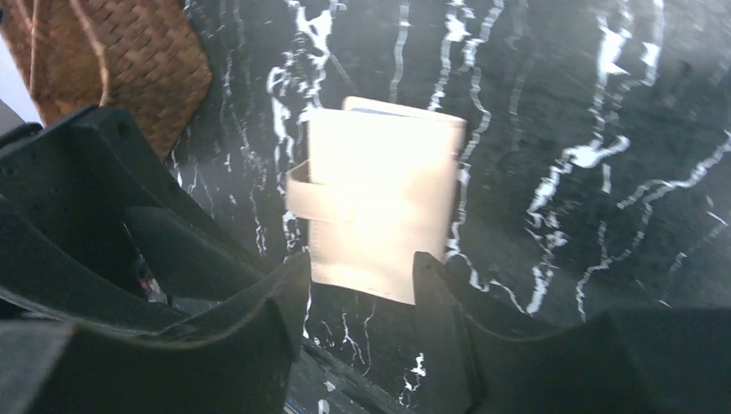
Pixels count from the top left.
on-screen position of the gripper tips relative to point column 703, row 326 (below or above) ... Above.
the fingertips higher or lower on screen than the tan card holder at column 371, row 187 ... Lower.
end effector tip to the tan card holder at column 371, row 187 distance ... 0.06 meters.
